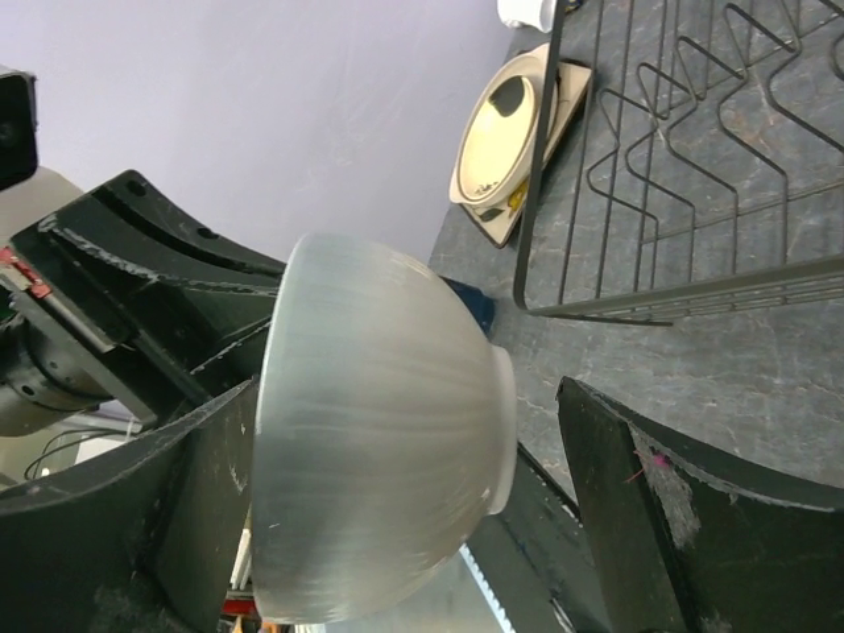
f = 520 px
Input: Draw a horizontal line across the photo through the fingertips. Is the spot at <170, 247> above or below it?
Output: above
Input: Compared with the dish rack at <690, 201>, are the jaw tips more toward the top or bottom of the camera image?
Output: bottom
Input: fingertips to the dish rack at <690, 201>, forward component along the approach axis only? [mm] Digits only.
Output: 232
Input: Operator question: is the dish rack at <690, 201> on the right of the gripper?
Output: yes
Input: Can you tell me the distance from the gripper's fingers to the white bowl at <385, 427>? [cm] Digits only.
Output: 3.4
